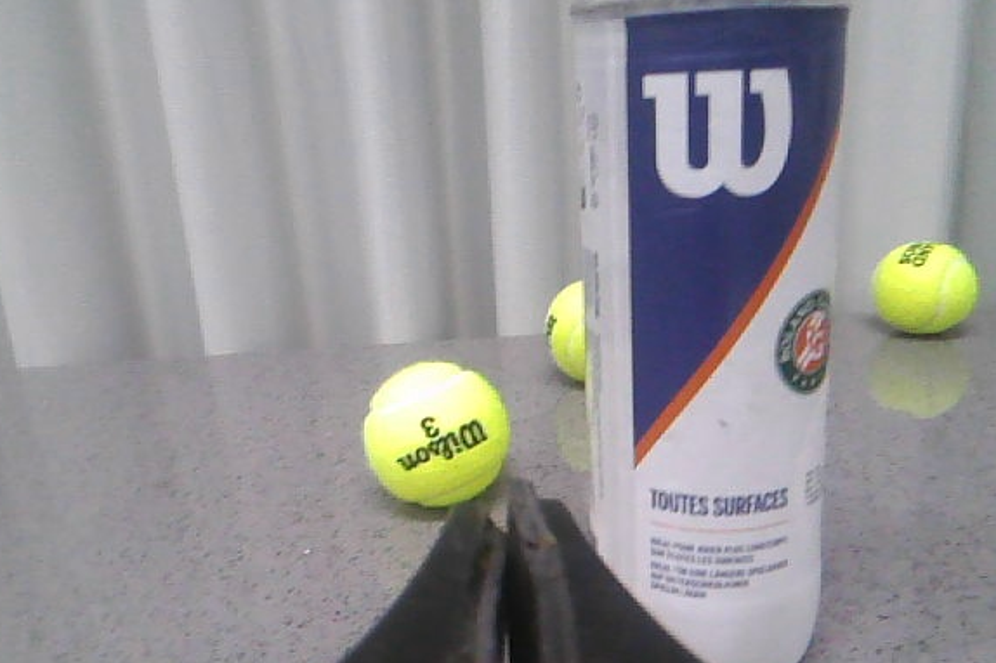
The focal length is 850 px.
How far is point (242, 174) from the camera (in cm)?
64.4
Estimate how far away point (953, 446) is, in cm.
43.5
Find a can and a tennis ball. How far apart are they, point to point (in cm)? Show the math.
Can: pixel (707, 82), depth ≈ 20.8 cm
Tennis ball: pixel (438, 420), depth ≈ 37.4 cm
Offset in the image plane ≈ 12.2 cm
Depth offset = 37.4 - 20.8 = 16.6 cm
Distance = √(offset in the image plane² + depth offset²) = √(12.2² + 16.6²) = 20.6 cm
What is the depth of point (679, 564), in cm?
25.4
